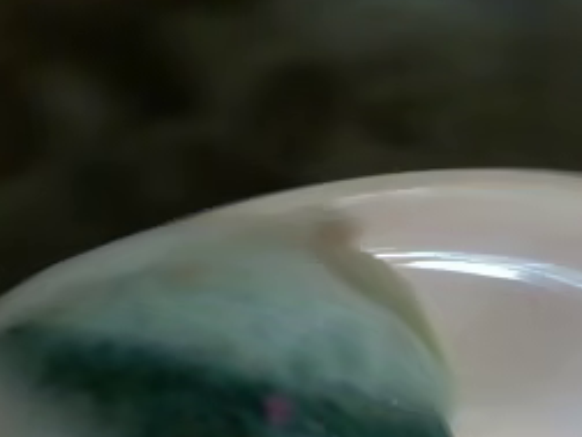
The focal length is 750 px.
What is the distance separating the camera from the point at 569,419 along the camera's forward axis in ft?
0.358

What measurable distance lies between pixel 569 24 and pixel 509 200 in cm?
2.3

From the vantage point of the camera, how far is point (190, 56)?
0.090 metres

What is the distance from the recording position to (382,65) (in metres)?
0.097

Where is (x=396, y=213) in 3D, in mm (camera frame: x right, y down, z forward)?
(13, 0, 99)

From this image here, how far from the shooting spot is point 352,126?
9.7 cm

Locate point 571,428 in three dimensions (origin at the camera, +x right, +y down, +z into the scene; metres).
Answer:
(0.039, 0.030, 0.109)

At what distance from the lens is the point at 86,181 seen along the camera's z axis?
0.088 m

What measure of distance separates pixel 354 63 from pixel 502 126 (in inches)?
0.85

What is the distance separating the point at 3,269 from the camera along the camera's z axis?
8.6 centimetres

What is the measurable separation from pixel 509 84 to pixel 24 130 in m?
0.061

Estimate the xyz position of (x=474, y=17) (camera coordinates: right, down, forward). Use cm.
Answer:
(2.2, -2.5, 9.9)

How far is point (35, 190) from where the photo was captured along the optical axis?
0.284 ft

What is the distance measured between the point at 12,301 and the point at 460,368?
5.9 cm

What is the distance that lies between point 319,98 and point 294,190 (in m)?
0.012

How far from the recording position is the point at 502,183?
10.3 centimetres

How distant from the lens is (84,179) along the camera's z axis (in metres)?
0.088

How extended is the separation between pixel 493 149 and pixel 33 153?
0.191 feet
